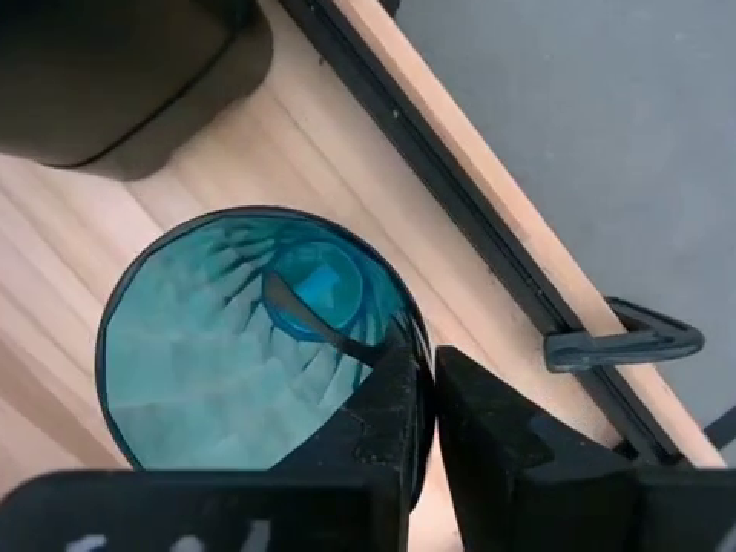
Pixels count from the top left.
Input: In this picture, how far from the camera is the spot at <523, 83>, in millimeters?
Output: It's roughly 1126 mm from the lens.
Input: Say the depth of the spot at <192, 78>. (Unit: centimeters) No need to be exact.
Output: About 22 cm.
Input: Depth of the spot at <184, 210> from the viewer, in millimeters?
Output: Around 293 mm.
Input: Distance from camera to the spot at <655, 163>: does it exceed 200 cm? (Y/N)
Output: N
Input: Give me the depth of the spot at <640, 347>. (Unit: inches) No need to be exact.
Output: Looks like 10 in.
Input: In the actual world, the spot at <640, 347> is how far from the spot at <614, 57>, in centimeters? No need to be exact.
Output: Roughly 111 cm in a straight line.
